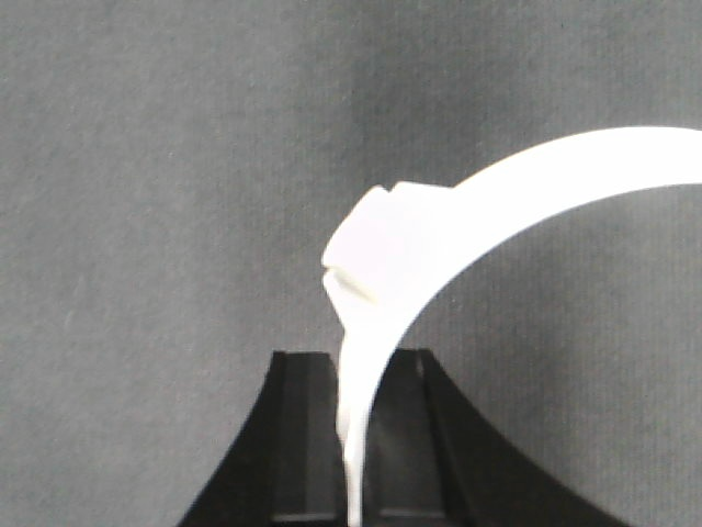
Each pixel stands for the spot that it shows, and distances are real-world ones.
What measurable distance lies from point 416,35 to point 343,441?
17.8 centimetres

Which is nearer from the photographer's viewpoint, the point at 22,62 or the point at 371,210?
the point at 371,210

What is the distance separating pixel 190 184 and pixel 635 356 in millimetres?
194

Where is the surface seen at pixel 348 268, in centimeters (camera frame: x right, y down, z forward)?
(0.0, 0.4, 10.1)

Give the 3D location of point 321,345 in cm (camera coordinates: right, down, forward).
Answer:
(-1.2, 4.2, 22.9)

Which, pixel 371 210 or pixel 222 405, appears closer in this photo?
pixel 371 210

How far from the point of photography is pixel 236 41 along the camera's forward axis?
0.762 ft

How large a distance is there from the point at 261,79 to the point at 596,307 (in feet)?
0.54

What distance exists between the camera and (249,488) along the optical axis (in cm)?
7.6

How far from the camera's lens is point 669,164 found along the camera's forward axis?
94mm

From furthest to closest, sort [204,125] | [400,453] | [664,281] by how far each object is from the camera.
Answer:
[204,125]
[664,281]
[400,453]

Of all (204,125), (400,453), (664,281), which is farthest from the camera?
(204,125)

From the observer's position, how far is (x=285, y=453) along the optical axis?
0.09 m

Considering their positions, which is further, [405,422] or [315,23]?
[315,23]

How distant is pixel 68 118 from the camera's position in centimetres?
24.4

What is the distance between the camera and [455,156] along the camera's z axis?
0.22 meters

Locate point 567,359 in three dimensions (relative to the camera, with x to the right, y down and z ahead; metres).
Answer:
(0.085, 0.045, 0.215)

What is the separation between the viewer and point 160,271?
23.9 cm

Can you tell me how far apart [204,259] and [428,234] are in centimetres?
16.1

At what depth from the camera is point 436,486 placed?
0.266 feet

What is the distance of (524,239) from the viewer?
21.7cm

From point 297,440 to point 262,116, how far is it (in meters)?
0.17
